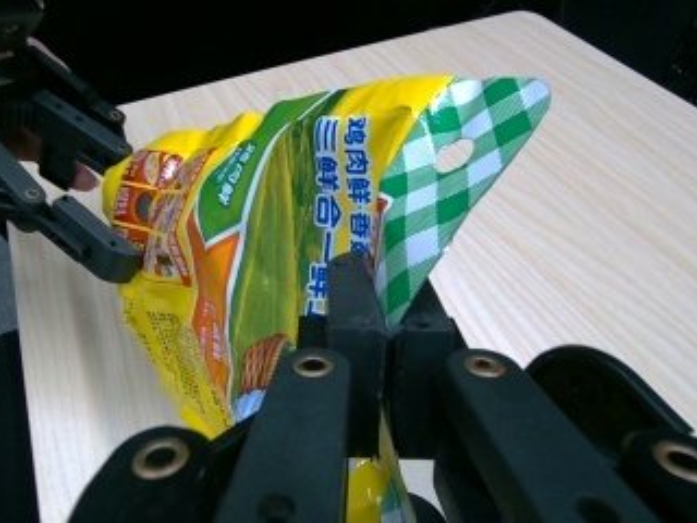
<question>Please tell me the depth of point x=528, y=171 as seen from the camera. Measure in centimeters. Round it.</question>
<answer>Estimated at 40 cm.</answer>
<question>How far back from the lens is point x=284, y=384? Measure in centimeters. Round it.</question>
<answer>Somewhere near 7 cm.</answer>
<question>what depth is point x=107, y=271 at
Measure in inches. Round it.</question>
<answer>The camera is 8 in from point x=107, y=271.</answer>
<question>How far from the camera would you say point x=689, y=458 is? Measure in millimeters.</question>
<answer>56 mm from the camera.</answer>
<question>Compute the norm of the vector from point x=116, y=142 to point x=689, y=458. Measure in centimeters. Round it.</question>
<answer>My estimate is 24 cm.</answer>
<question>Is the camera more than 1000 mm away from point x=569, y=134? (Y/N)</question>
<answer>N</answer>
